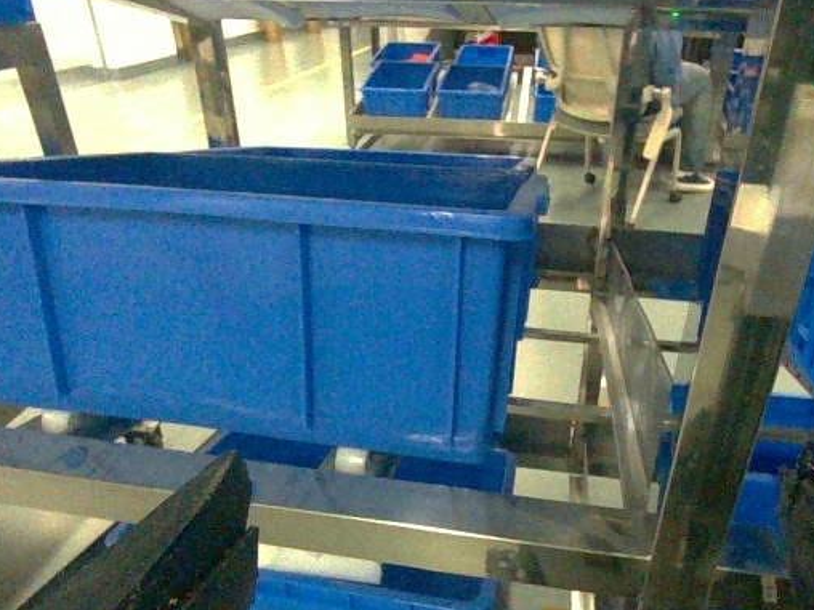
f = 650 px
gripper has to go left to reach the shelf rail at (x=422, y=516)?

yes

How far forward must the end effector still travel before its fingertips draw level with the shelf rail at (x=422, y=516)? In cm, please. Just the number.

21.0

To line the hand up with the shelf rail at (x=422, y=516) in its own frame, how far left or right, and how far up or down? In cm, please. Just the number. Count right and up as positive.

[-3.5, -23.0]

